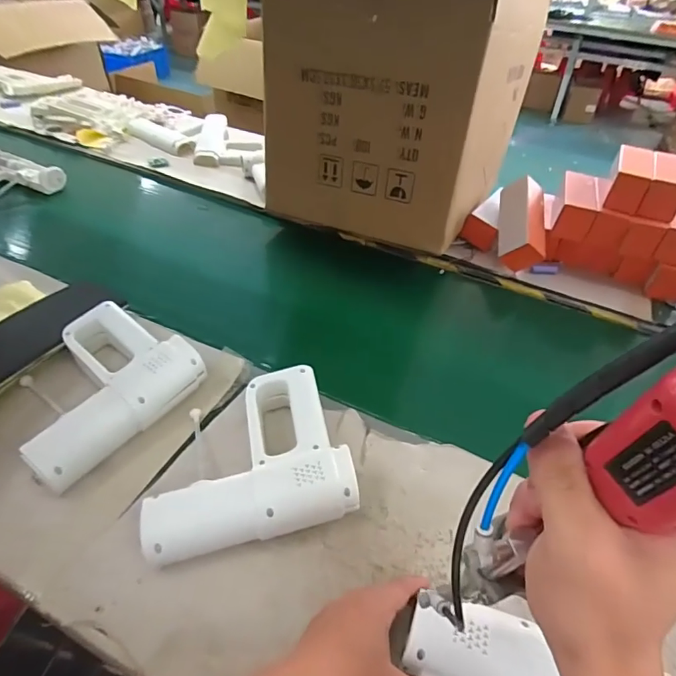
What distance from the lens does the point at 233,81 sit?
187.7cm

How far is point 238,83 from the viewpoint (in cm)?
187.8

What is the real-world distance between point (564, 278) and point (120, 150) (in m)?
1.10

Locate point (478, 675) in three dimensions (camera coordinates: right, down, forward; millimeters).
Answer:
(110, 264, 364)

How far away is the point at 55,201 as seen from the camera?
103.9 cm

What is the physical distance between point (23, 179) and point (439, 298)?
37.38 inches

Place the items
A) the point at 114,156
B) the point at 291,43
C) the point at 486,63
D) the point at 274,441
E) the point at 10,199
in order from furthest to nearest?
the point at 114,156
the point at 10,199
the point at 291,43
the point at 486,63
the point at 274,441

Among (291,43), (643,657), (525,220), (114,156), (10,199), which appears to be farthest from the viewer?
(114,156)

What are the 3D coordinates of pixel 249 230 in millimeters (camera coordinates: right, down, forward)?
(-193, -233, 1012)

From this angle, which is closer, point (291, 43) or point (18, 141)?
point (291, 43)

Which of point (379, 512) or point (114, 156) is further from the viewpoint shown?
point (114, 156)

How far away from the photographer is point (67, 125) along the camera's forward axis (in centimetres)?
129.9

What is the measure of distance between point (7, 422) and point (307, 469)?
37.9cm

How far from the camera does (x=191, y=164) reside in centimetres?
117.0

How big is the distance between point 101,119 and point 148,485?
119.2cm

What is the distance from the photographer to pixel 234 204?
3.441 ft

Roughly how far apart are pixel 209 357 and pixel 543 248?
2.048 ft

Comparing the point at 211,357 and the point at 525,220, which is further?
the point at 525,220

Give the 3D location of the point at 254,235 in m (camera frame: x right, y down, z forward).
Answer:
(-0.180, -0.222, 1.008)

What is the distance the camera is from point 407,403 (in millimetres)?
952

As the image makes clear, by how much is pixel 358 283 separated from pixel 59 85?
1.31m

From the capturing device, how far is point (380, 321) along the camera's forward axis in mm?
962

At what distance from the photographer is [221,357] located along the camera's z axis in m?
0.63
